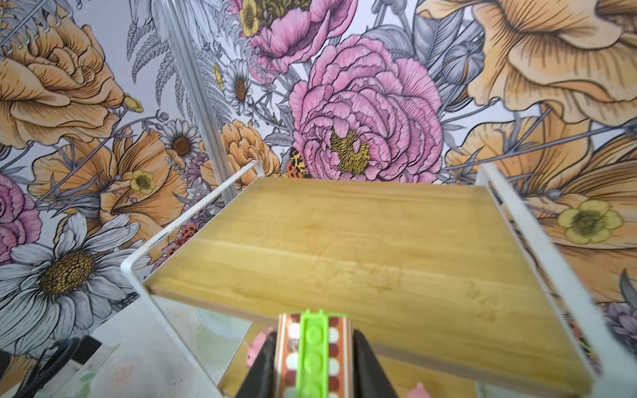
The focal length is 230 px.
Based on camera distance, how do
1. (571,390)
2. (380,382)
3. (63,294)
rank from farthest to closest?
(63,294) → (571,390) → (380,382)

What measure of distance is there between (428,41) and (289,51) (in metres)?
0.268

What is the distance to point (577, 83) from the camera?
285mm

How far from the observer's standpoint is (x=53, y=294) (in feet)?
1.724

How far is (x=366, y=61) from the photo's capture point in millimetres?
414

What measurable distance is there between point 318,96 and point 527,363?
48.4 centimetres

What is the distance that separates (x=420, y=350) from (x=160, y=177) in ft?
2.484

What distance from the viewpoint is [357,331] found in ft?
0.296

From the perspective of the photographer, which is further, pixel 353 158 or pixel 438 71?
pixel 353 158

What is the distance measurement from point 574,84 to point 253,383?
427mm

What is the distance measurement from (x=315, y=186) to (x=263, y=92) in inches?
14.80

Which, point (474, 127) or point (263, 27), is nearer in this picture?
point (474, 127)

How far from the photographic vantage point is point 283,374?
6.9 cm

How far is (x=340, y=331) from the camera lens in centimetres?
7.4

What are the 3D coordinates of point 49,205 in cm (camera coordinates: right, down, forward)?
(-58.3, 1.3, 49.8)

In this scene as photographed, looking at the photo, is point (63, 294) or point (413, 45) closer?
point (413, 45)

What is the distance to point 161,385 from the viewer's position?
431 mm

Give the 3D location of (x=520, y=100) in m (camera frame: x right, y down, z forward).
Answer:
(0.268, -0.121, 0.320)

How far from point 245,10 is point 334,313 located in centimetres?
59.6

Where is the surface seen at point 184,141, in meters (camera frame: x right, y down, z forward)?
(-0.402, -0.159, 0.704)

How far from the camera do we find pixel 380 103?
16.88 inches

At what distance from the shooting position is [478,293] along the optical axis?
5.96 inches

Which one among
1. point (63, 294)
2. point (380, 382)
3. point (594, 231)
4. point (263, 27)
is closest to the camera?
point (380, 382)
